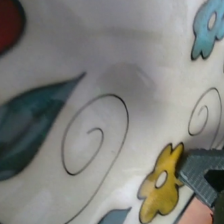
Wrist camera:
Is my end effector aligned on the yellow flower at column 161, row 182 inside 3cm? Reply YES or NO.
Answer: NO.
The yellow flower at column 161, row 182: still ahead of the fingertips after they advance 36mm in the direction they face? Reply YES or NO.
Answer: YES.
